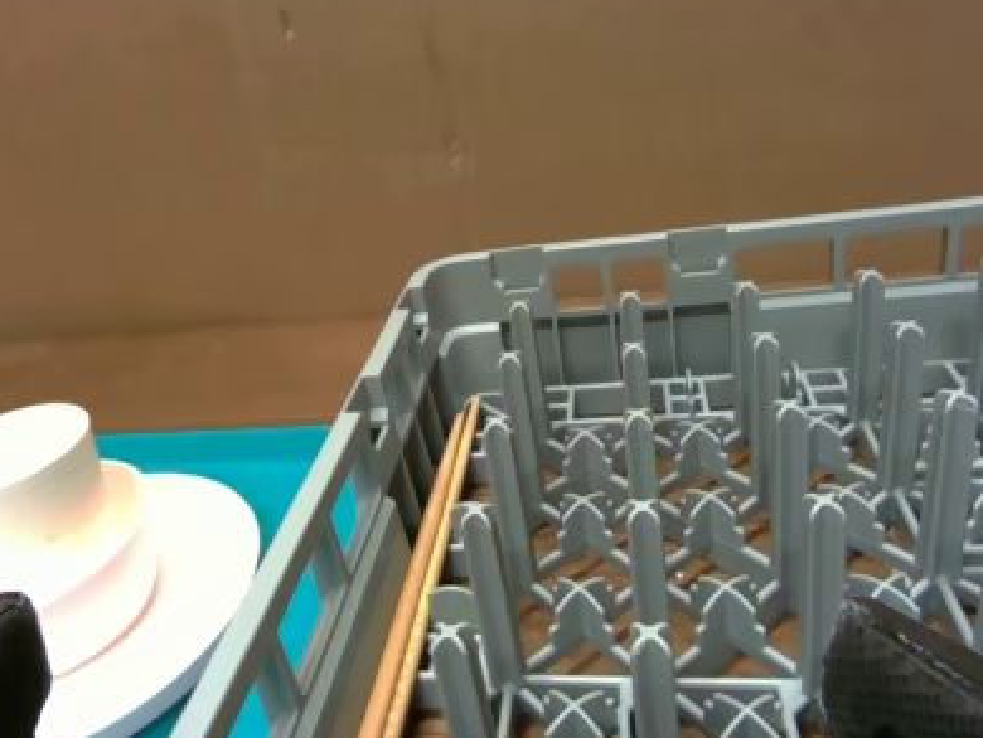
How much space is there between your fingertips and the grey dish rack at (x=860, y=414) in cm? Digits only. -> 36.3
How much left-right adjustment before the fingers are lined up with the thin wooden stick at (x=424, y=610) in cm? Digits only. Use signs: + is left. -> 0.4
